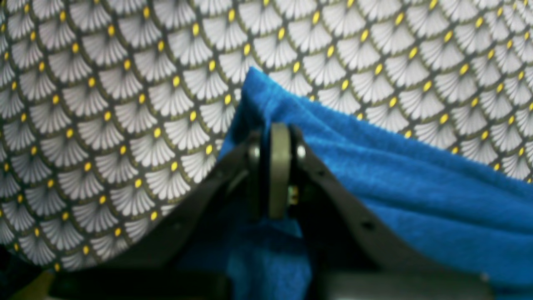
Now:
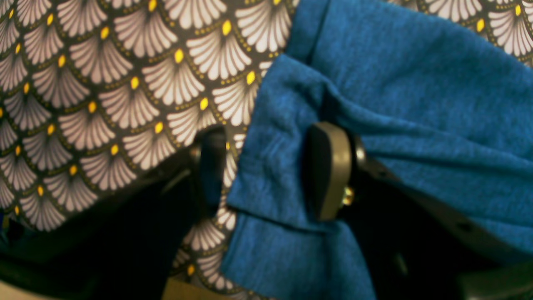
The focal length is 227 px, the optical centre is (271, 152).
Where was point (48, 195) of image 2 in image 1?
[43, 236]
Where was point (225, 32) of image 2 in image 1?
[192, 119]
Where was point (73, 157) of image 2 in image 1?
[66, 206]
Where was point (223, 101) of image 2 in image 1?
[189, 165]
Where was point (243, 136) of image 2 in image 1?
hidden
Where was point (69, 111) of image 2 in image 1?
[68, 169]
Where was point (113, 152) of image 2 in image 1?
[101, 201]
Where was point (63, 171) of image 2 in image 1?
[56, 217]
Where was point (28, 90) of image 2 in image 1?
[36, 152]
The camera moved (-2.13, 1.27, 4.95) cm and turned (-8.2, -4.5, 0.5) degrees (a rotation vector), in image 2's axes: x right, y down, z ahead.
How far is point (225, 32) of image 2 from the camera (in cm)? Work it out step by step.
Same point in image 1: (192, 119)
Lens distortion: small
With the camera's turn undone = (192, 119) rotated by (8.2, 4.5, -0.5) degrees = (209, 87)
Shift in y = 87 - 32 = 55 px
Pixels from centre = 87 - 152 = -65 px
Depth = (focal length × move down - pixels from centre × move ahead) / shift = (227 × 1.27 - (-65) × 4.95) / 55 = (288.29 - (-321.75)) / 55 = 610.04 / 55 = 11.1 cm
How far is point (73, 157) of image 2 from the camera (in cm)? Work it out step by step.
Same point in image 1: (66, 206)
Lens distortion: small
With the camera's turn undone = (66, 206) rotated by (8.2, 4.5, -0.5) degrees = (101, 172)
Shift in x = 101 - 73 = 28 px
Pixels from centre = 101 - 271 = -170 px
Depth = (focal length × move right - pixels from centre × move ahead) / shift = (227 × (-2.13) - (-170) × 4.95) / 28 = (-483.51 - (-841.5)) / 28 = 357.99 / 28 = 12.8 cm
